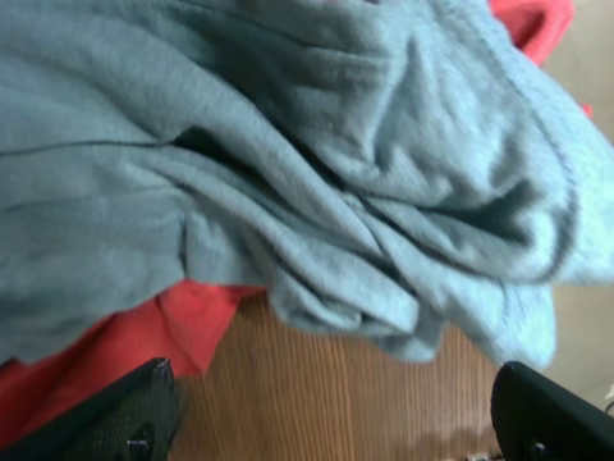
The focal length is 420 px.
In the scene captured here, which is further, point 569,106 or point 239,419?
point 239,419

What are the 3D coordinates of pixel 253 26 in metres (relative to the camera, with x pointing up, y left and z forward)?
(0.055, 0.014, 0.112)

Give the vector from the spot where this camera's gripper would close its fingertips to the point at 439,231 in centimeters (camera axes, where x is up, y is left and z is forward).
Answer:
(3.4, -3.0, 1.5)

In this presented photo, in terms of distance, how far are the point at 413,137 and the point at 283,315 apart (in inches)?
3.01

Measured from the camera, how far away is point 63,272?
0.509 ft

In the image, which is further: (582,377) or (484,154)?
(582,377)

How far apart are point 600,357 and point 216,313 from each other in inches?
48.14

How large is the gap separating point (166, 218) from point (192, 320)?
60mm

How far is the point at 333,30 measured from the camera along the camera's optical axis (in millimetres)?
98

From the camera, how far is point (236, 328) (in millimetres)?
201

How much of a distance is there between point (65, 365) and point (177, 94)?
0.474 ft

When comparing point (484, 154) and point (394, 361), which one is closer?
point (484, 154)

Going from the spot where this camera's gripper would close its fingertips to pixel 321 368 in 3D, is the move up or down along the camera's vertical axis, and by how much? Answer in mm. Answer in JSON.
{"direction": "down", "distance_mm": 36}

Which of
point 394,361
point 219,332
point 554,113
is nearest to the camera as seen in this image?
point 554,113

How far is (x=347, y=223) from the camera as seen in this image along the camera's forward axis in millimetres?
114

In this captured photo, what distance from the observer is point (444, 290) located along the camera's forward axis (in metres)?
0.118

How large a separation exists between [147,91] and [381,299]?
89mm

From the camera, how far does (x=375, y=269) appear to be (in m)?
0.122

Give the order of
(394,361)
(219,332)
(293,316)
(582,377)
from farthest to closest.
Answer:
(582,377) → (394,361) → (219,332) → (293,316)

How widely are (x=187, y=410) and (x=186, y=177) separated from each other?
142 millimetres

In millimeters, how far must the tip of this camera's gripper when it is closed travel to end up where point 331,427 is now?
148

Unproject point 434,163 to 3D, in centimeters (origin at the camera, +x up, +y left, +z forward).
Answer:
(1.6, -3.1, 10.0)

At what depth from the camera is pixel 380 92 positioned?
98 mm

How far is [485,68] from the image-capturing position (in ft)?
0.320

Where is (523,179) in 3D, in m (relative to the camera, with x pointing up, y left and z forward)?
(0.012, -0.051, 0.093)

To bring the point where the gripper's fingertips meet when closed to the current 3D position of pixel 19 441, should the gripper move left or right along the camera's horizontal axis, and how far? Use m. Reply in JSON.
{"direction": "left", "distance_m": 0.047}

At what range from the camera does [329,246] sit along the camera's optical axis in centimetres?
12.2
